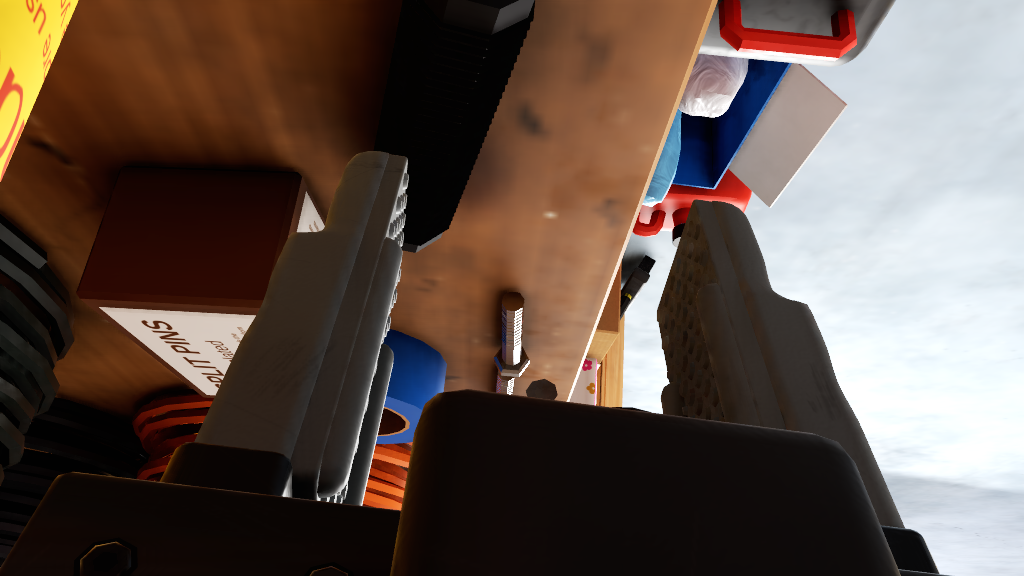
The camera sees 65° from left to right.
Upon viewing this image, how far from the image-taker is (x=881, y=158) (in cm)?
184.6

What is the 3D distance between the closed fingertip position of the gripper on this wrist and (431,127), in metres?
0.074

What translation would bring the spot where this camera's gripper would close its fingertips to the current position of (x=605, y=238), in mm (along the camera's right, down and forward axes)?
(32, -10, 163)

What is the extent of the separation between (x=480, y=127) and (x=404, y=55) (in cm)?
3.2

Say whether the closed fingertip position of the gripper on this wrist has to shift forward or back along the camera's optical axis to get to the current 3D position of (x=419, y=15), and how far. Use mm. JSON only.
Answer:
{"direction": "forward", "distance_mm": 29}

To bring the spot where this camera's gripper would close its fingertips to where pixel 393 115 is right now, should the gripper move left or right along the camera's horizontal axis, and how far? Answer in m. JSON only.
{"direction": "left", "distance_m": 0.038}

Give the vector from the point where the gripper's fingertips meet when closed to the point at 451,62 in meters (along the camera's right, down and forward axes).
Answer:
(-0.020, -0.045, 0.037)

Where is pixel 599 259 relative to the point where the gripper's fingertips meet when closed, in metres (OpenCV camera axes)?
(0.031, -0.002, 0.179)

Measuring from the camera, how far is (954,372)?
2.936 metres

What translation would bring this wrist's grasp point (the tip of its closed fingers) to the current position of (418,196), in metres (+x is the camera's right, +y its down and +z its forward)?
(-0.034, -0.019, 0.092)

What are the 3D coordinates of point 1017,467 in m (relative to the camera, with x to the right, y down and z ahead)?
(2.457, 0.873, 3.935)

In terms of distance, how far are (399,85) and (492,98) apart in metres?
0.025

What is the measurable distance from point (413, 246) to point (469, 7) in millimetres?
116

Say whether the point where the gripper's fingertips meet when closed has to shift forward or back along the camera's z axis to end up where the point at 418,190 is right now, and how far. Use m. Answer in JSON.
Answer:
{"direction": "forward", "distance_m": 0.090}

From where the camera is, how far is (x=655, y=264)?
7.847ft

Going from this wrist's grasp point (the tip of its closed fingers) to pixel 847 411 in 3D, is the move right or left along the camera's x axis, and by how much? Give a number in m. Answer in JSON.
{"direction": "right", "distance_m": 0.040}

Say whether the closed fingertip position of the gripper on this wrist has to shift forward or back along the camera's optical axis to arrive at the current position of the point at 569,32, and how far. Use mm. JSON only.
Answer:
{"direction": "forward", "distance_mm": 64}

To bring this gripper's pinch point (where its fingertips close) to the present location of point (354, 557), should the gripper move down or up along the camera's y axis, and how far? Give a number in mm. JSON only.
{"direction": "down", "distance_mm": 33}

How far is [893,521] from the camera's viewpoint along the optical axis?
94 mm

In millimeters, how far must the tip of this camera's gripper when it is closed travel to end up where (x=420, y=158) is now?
84
